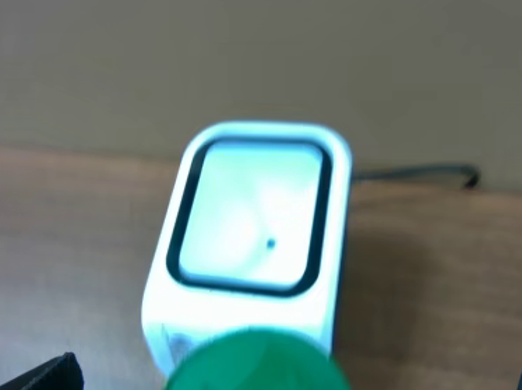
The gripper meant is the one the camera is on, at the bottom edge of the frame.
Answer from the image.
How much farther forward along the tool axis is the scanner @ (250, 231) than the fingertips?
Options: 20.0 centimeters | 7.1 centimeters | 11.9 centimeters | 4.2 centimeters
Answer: 11.9 centimeters
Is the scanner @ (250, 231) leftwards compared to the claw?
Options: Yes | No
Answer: Yes
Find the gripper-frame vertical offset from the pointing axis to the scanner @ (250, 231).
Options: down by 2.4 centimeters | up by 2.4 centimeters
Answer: down by 2.4 centimeters
